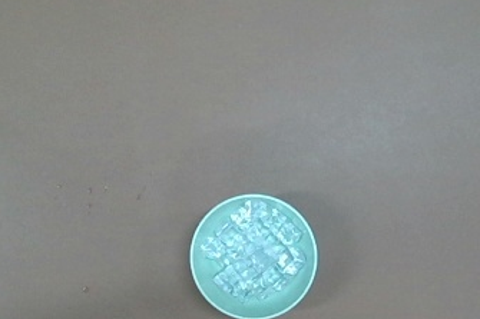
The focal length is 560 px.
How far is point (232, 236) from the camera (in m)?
0.61
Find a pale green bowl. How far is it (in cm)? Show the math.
Pixel: (207, 275)
Endpoints: (189, 258), (317, 258)
Size in the image = 317 - 189 = 128 px
True size ≈ 13.6 cm
Distance = focal length * true size / size in the image = 560 * 13.6 / 128 = 59.5 cm
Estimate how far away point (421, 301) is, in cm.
63.7
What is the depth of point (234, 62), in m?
0.62
